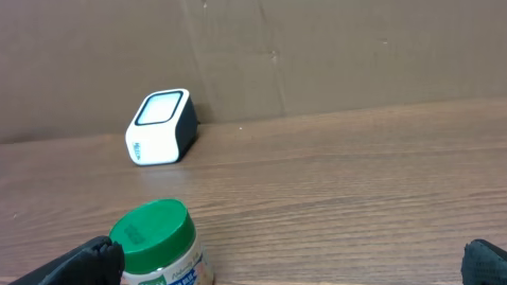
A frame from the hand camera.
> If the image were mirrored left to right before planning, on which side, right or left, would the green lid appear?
Right
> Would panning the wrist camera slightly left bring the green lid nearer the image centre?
Yes
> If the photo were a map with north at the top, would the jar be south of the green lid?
Yes
